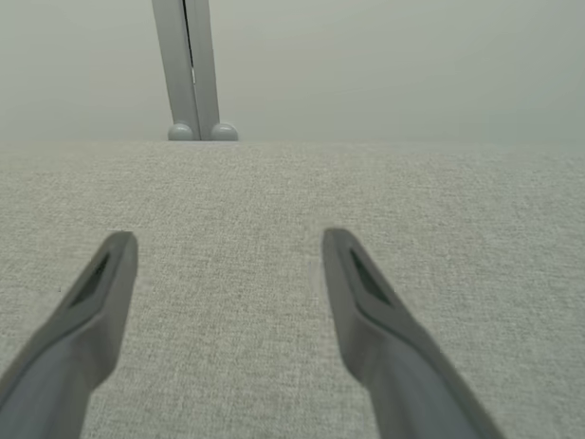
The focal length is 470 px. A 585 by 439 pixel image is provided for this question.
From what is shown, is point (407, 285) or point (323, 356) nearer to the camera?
point (323, 356)

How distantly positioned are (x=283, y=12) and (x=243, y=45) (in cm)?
6.5

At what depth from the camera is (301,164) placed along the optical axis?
0.330 meters

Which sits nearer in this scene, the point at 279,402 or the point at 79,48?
the point at 279,402

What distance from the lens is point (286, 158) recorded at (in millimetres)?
341

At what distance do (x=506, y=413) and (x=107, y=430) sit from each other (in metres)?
0.140

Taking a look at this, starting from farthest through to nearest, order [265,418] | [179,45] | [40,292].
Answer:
[179,45], [40,292], [265,418]

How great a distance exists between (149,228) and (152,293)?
5.4 cm

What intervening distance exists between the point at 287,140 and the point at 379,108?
5.10 inches

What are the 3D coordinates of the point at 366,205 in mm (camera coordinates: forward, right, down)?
(278, 41, -8)

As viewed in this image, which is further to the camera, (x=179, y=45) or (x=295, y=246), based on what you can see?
(x=179, y=45)

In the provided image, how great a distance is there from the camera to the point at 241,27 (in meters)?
0.586

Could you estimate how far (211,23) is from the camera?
58.6 centimetres

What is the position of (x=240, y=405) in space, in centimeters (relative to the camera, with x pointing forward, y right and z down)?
(17.3, -1.9, 6.8)

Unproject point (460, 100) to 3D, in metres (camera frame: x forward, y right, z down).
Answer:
(0.622, 0.207, -0.149)

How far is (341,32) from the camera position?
0.582 metres

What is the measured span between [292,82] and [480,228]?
42.0 cm

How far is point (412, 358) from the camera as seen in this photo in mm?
78

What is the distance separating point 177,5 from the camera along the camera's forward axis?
1.891 ft

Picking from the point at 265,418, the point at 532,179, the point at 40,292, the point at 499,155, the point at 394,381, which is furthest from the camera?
the point at 499,155

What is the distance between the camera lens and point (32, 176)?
313mm

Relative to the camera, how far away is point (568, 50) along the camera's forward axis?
0.579 meters

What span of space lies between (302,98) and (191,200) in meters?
0.392
